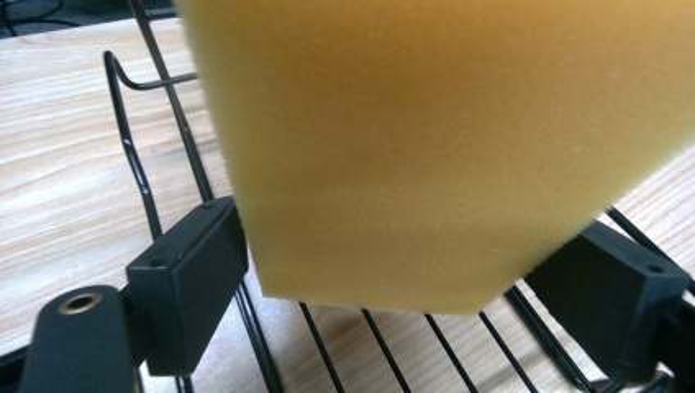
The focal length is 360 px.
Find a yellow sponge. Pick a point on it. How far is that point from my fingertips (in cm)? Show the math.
Where the fingertips would meet: pixel (378, 220), depth: about 11.4 cm
Yellow sponge: pixel (426, 140), depth: about 4.3 cm
Forward = object depth - fingertip depth = 4.3 - 11.4 = -7.1 cm
Right of the fingertips: about 0.0 cm
Down from the fingertips: about -1.4 cm
Distance = sqrt(forward^2 + right^2 + down^2) = sqrt((-7.1)^2 + 0.0^2 + (-1.4)^2) = 7.2 cm
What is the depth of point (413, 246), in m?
0.065
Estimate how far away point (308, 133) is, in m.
0.044
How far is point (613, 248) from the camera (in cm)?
7.1
